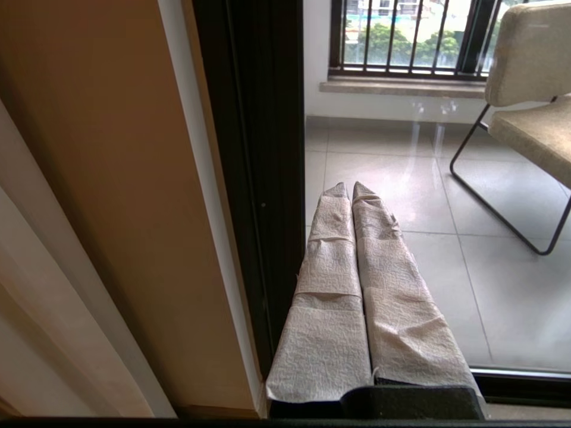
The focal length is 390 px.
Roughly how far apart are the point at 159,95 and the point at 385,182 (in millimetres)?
1390

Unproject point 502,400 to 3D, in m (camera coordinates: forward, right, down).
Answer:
(1.061, 0.629, 0.541)

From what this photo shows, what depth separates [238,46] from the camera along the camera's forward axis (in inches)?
20.00

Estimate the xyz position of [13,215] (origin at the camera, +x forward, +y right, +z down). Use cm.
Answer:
(43.1, -28.2, 0.2)

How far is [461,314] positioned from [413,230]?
0.376m

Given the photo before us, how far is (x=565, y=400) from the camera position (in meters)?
1.040

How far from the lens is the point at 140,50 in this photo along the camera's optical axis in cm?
39.8

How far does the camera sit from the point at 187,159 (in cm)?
47.7

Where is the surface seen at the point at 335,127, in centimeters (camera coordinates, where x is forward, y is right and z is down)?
(196.7, 25.8, -43.3)

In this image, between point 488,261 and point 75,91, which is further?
point 488,261

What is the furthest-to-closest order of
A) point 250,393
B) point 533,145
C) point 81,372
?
1. point 533,145
2. point 250,393
3. point 81,372

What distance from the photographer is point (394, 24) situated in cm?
176.5

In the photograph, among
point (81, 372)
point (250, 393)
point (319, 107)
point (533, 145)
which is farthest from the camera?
point (319, 107)

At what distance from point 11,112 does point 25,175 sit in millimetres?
80

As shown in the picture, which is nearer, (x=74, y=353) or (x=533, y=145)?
(x=74, y=353)

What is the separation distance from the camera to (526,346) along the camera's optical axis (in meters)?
1.155

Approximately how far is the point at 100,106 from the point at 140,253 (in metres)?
0.232

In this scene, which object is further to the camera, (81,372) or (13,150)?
(81,372)

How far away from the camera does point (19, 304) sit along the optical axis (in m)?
0.481

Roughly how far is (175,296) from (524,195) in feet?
5.106

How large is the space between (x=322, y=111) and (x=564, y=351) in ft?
4.660

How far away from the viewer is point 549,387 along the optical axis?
40.57 inches

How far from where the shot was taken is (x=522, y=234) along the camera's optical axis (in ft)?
4.817
